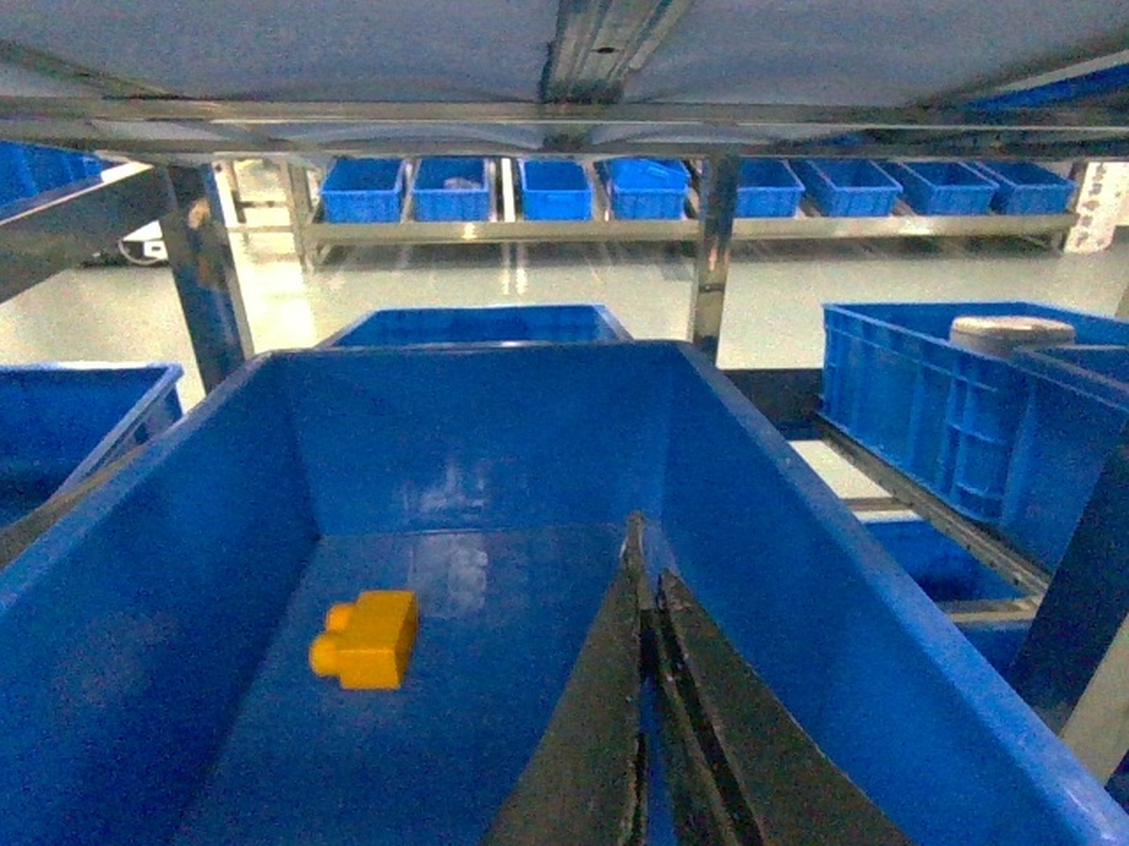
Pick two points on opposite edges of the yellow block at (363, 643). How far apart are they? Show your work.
Actual size ≈ 6.7 cm
Endpoints: (363, 593), (363, 690)
Apparent size = 690 − 593 = 97 px
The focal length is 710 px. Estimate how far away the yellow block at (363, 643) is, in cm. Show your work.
Distance = focal length × actual size ÷ apparent size = 710 × 6.7 ÷ 97 = 49.0 cm
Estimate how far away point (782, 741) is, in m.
0.067
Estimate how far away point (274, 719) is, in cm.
43.2
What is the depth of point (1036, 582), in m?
0.617
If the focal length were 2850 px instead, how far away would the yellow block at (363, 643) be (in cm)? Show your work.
Distance = focal length × actual size ÷ apparent size = 2850 × 6.7 ÷ 97 = 196.9 cm
